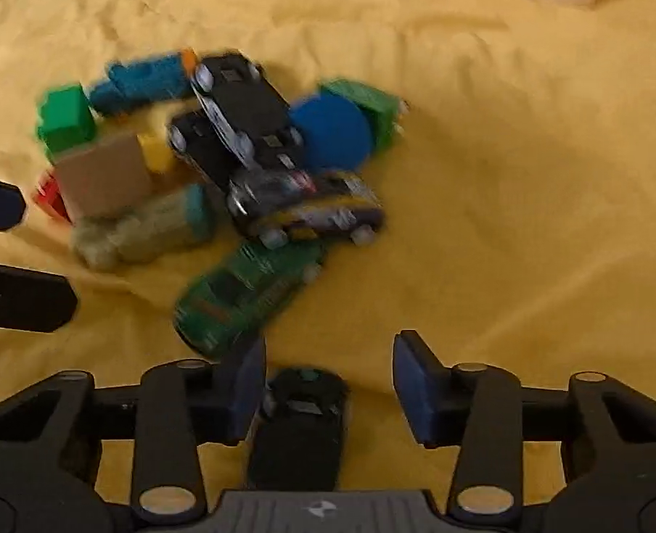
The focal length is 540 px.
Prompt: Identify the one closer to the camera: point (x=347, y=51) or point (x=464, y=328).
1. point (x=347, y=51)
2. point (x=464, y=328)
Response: 2.

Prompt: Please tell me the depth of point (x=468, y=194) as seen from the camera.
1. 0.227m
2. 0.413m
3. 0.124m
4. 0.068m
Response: 1.

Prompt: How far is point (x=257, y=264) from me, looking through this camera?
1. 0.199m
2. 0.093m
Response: 1.

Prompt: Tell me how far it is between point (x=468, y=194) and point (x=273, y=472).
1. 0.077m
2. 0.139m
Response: 2.

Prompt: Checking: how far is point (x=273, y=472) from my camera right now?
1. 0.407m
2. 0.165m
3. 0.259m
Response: 2.

